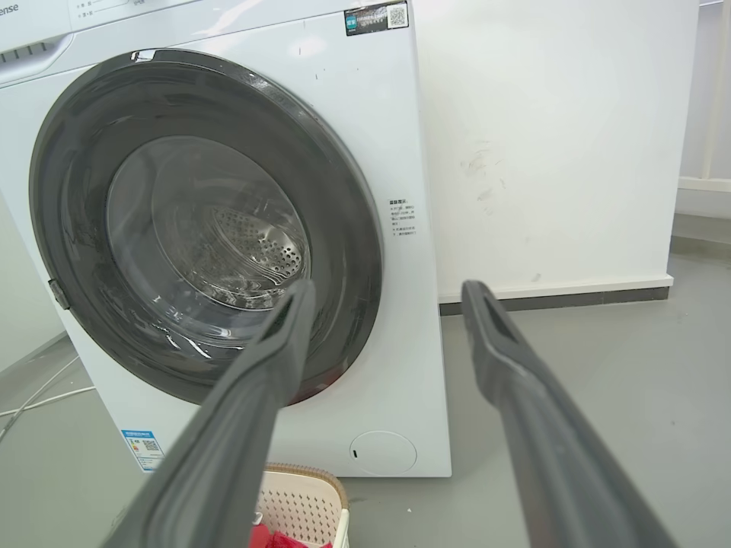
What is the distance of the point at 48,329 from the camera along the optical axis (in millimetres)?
1327

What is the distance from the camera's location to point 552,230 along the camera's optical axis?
1.028 meters

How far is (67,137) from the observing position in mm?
458

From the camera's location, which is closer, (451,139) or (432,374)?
(432,374)

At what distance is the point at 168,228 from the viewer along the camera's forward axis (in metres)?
0.569

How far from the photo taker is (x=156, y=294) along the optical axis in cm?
60.9

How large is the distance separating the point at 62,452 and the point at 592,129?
5.012 feet

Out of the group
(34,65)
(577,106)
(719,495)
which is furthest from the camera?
(577,106)

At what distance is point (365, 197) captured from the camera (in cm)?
41.8

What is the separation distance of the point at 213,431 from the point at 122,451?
105.3 centimetres

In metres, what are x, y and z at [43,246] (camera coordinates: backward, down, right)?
(-0.532, -0.038, -0.450)

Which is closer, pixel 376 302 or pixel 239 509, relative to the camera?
pixel 239 509

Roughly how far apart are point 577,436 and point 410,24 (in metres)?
0.430

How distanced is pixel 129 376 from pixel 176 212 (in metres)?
0.310

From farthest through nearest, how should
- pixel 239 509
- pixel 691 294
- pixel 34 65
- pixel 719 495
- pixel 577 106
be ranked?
pixel 691 294, pixel 577 106, pixel 719 495, pixel 34 65, pixel 239 509

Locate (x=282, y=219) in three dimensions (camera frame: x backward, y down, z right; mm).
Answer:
(-528, -76, -116)

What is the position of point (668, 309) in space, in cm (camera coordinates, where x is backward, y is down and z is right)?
(-101.0, 10.0, 85.1)

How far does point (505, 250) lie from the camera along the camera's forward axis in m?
1.072

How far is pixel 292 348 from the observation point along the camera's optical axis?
91mm

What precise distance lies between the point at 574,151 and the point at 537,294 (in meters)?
0.411

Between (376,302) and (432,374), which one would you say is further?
(432,374)

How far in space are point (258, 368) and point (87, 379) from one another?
143.8 cm

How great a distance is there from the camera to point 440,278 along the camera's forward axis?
1140 millimetres
